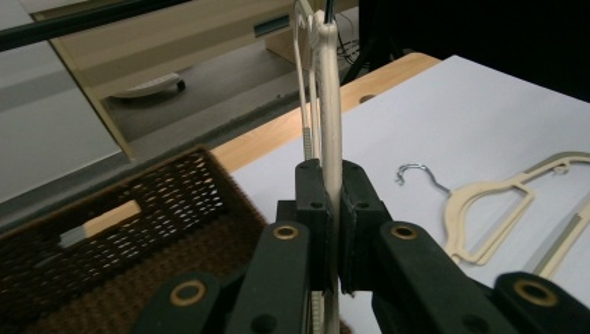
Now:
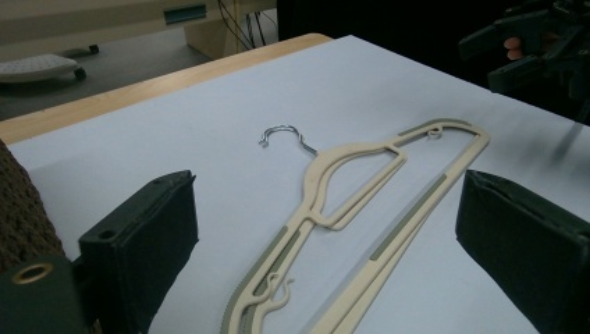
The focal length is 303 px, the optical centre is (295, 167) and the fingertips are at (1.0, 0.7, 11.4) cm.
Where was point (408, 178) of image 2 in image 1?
[539, 217]
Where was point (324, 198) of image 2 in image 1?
[464, 235]
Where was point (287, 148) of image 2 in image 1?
[421, 185]
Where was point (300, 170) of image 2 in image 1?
[437, 208]
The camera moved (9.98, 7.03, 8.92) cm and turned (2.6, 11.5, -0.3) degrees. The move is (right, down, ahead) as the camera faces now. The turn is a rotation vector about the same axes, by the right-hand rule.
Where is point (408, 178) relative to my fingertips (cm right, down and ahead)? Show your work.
In image 1: (539, 217)
Lens distortion: small
With the camera's turn undone = (539, 217) rotated by (-2.6, -11.5, 0.3) degrees = (453, 225)
Parallax in y = 225 - 178 = 47 px
Pixels from centre = 225 - 167 = 58 px
Depth = (focal length * move down - pixels from centre * move ahead) / parallax = (303 * 7.03 - 58 * 8.92) / 47 = (2130.09 - 517.36) / 47 = 1612.73 / 47 = 34.3 cm
Right of the camera = (x - centre x) * depth / focal length = (408 - 295) * 34.3 / 303 = 12.8 cm
Down from the camera = (y - centre y) * depth / focal length = (178 - 167) * 34.3 / 303 = 1.2 cm
From the fingertips = (right, down, depth) - fingertips = (12.8, 1.2, 34.3) - (1.0, 0.7, 11.4) = (11.8, 0.5, 22.9) cm
Would the fingertips close on that exact spot? no
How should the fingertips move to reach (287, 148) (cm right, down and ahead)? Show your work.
In image 1: (421, 185)
Lens distortion: small
With the camera's turn undone = (421, 185) rotated by (-2.6, -11.5, 0.3) degrees = (355, 198)
Parallax in x = 355 - 287 = 68 px
Pixels from centre = 355 - 295 = 60 px
Depth = (focal length * move right - pixels from centre * move ahead) / parallax = (303 * 9.98 - 60 * 8.92) / 68 = (3023.94 - 535.2) / 68 = 2488.74 / 68 = 36.6 cm
Right of the camera = (x - centre x) * depth / focal length = (287 - 295) * 36.6 / 303 = -1.0 cm
Down from the camera = (y - centre y) * depth / focal length = (148 - 167) * 36.6 / 303 = -2.3 cm
From the fingertips = (right, down, depth) - fingertips = (-1.0, -2.3, 36.6) - (1.0, 0.7, 11.4) = (-2.0, -3.0, 25.2) cm
Would the fingertips close on that exact spot? no
